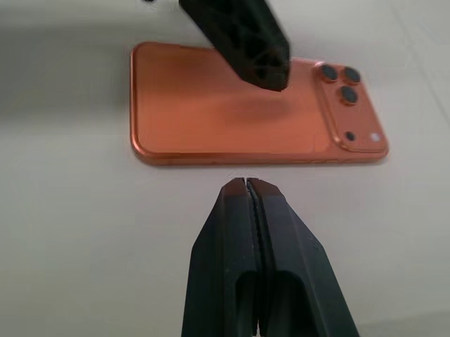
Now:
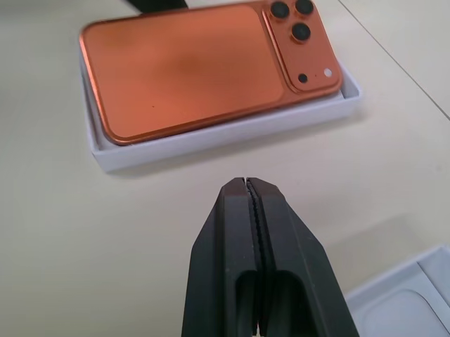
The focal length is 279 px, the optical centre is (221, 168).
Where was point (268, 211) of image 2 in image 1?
on the gripper
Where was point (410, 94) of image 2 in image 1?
out of view
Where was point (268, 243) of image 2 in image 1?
on the gripper
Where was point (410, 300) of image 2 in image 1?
out of view
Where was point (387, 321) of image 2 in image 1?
out of view
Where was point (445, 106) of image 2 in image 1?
out of view
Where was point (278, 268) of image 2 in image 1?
on the gripper
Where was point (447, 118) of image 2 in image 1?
out of view
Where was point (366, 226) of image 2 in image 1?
out of view
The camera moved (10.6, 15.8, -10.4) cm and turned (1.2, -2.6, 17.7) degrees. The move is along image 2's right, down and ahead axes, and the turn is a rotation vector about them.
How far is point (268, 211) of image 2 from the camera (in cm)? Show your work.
Match in image 1: it moves with the camera, so can't triangulate
Depth ≈ 7.3 cm
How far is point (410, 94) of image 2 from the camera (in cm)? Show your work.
Match in image 1: out of view, so can't triangulate
Depth ≈ 22.3 cm
